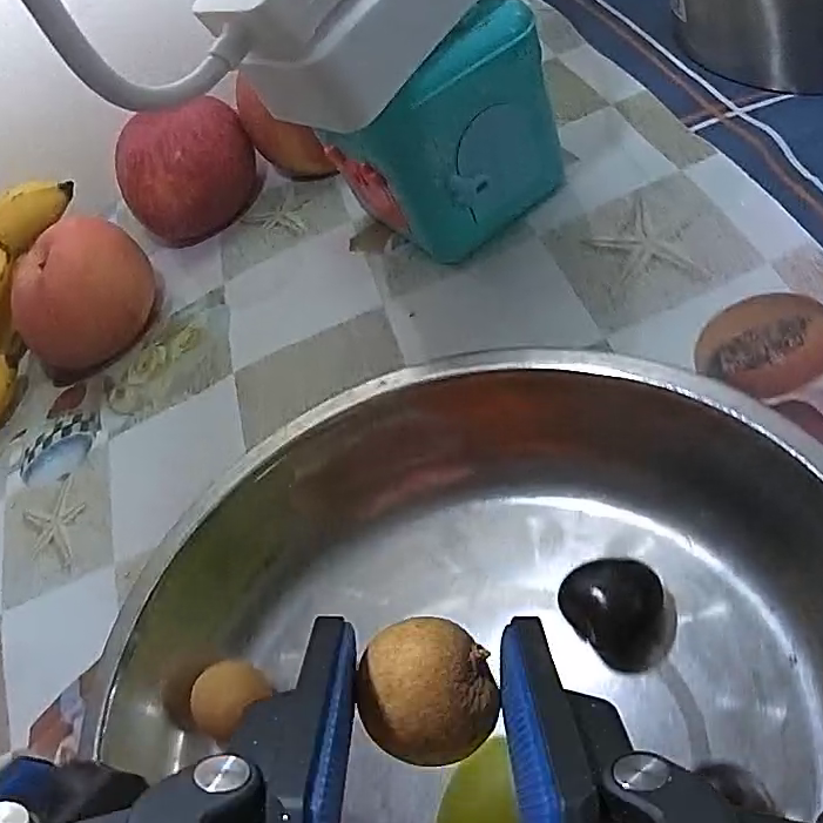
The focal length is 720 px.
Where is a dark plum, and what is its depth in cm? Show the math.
Pixel: (612, 595)
Edges: (586, 642), (657, 574)
Size in pixels = sqrt((657 - 586)^2 + (642 - 574)^2) = 98 px
Physical size: about 2.5 cm
Depth = focal length * physical size / size in pixels = 720 * 2.5 / 98 = 18.4 cm
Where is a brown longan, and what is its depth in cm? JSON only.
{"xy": [426, 689], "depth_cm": 11.3}
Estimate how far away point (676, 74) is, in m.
0.296
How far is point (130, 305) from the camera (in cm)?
30.7
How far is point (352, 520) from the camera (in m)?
0.224
